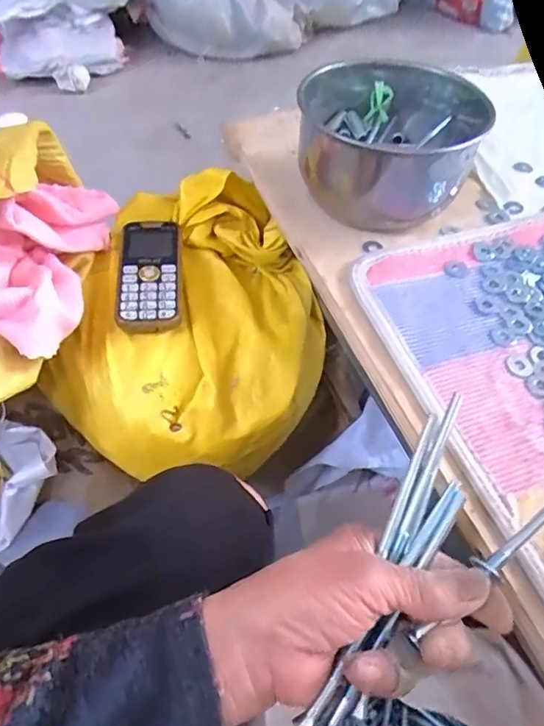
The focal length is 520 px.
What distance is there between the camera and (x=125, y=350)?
1.528ft

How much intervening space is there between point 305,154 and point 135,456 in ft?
1.080

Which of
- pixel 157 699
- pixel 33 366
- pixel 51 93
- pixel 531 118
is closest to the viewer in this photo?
pixel 157 699

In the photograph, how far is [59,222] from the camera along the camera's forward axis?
1.576 feet

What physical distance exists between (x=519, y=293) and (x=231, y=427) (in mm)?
268

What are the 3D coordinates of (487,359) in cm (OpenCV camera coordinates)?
(16.0, -0.3, 39.1)

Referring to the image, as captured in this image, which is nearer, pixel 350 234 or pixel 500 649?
pixel 500 649

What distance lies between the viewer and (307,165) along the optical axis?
19.94 inches

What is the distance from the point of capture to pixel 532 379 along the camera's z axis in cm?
38.1

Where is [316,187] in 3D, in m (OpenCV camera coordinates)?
(0.042, -0.168, 0.497)

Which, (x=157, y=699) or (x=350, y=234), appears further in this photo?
(x=350, y=234)

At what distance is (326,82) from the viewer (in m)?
0.494

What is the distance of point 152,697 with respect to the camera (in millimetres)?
241

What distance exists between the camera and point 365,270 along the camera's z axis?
0.439 meters

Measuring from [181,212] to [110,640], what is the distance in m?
0.431

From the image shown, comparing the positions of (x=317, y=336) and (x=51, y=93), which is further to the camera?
(x=51, y=93)

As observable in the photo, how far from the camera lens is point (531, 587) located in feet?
0.963

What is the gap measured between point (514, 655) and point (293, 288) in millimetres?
365

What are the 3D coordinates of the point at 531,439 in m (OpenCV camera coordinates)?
(0.173, 0.051, 0.351)

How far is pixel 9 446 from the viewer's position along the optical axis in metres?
0.505

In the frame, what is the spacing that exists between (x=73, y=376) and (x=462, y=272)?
0.372 meters

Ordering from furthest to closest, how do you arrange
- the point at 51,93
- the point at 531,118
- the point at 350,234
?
the point at 51,93 > the point at 531,118 > the point at 350,234

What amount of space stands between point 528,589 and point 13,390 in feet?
1.278
